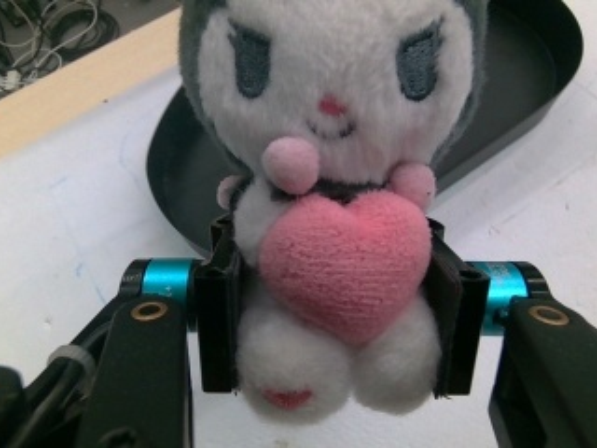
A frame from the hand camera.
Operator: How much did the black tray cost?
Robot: The photo doesn't show what the tray cost, so I can't tell.
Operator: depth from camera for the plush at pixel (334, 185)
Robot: The camera is 6.1 cm from the plush at pixel (334, 185).
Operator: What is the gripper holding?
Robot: A plush toy with a pink heart
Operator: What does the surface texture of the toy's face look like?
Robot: It looks soft and fuzzy, like short plush fur.
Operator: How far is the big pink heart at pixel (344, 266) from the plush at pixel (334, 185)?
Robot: 1.3 cm or so.
